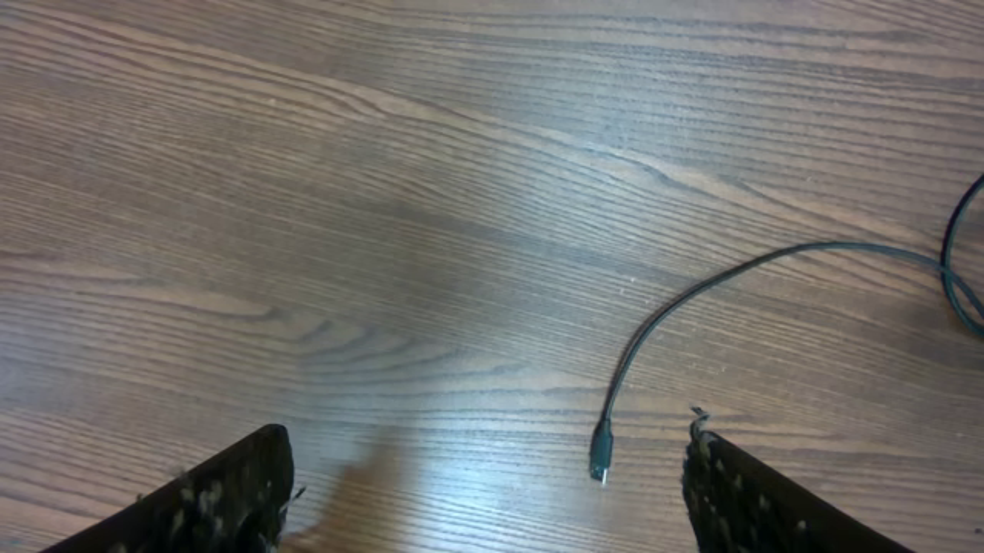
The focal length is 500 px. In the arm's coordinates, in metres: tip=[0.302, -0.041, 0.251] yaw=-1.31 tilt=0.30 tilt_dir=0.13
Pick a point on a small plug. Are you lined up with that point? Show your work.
Small plug: pixel (603, 440)
Going straight down, the gripper lands at: (477, 266)
Gap right in the image ≈ 0.096 m
Gap up in the image ≈ -0.133 m
Image right, in the arm's axes = (cos(yaw), sin(yaw)) = (cos(-1.31), sin(-1.31)) = (0.258, -0.966)
Image up, in the arm's axes = (-sin(yaw), cos(yaw)) = (0.966, 0.258)
Move = gap right × image right + gap up × image up = 0.096 × (0.258, -0.966) + (-0.133) × (0.966, 0.258) = (-0.104, -0.127) m
Goal = tip + move = (0.302, -0.041) + (-0.104, -0.127) = (0.198, -0.168) m
Length of the move = √((-0.104)² + (-0.127)²) = 0.164 m
Lined up (within 0.02 m)? 0.164 ≥ 0.02, so no
